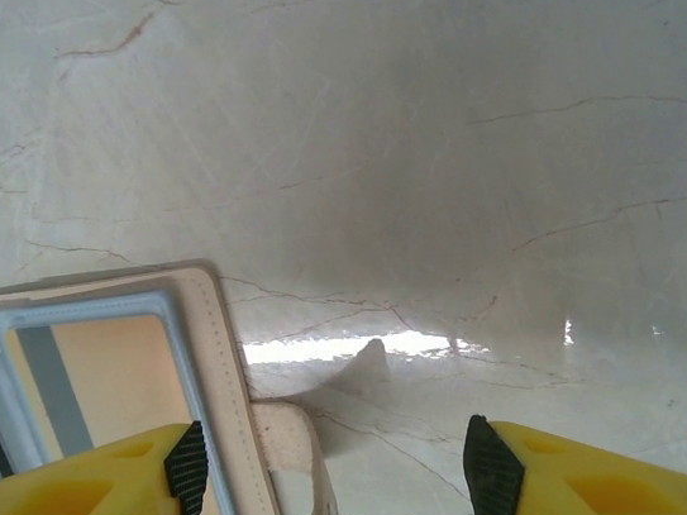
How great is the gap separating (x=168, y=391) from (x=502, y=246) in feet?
0.33

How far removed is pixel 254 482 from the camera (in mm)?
145

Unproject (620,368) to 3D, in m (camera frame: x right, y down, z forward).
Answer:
(0.063, 0.025, 0.114)

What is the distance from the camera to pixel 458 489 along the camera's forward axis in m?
0.13

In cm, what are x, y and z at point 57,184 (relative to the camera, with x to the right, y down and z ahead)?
(-7.7, -2.0, 13.1)

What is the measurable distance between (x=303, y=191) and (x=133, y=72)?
5.0cm

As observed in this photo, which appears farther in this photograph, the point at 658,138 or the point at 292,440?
the point at 292,440

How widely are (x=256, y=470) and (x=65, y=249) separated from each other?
0.274 feet

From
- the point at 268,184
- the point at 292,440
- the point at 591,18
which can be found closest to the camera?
the point at 591,18

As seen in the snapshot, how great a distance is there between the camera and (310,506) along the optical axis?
145 millimetres

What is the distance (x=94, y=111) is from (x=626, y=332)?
5.40 inches

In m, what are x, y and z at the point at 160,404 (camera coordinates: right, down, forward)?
(-0.054, 0.043, 0.143)

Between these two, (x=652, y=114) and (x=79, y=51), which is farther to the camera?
(x=79, y=51)

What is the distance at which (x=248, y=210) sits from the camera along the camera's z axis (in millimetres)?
122

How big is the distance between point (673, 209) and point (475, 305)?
0.04 m

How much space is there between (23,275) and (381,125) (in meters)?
0.11

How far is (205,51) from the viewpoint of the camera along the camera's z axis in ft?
0.37

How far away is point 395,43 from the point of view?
10.4 cm

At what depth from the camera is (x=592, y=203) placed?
4.15 inches

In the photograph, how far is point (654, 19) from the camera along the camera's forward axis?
0.09m

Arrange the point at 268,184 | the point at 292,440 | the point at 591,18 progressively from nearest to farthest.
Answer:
1. the point at 591,18
2. the point at 268,184
3. the point at 292,440

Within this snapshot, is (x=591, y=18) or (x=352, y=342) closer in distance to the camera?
(x=591, y=18)

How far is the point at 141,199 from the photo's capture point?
0.13 m
